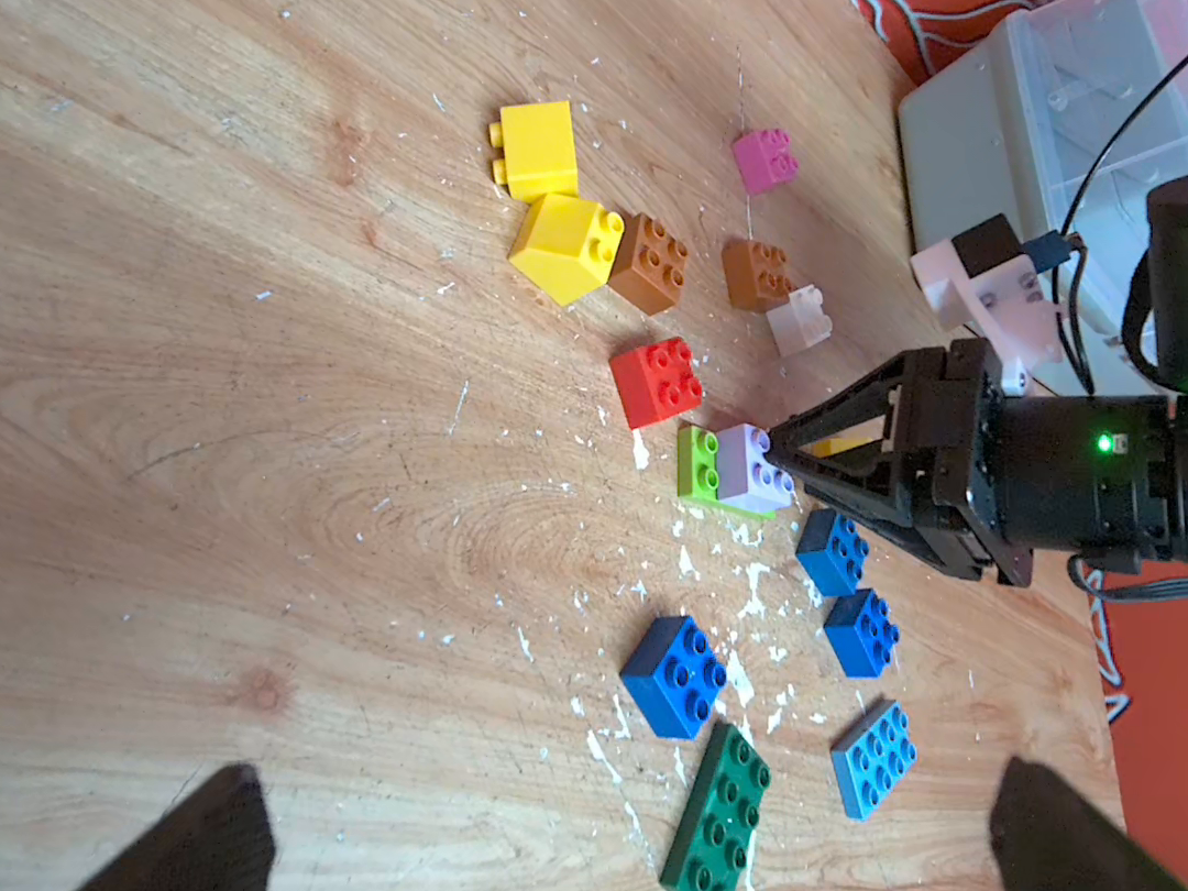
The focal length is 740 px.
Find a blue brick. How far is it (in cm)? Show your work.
Pixel: (675, 672)
Endpoints: (647, 631), (704, 724)
Size in the image = √((704 - 647)² + (724 - 631)²) = 109 px
Physical size ≈ 4.2 cm
Distance from the camera = focal length × physical size / size in the image = 740 × 4.2 / 109 = 28.5 cm
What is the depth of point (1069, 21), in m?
0.565
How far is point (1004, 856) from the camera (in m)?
0.091
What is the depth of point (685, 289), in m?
0.387
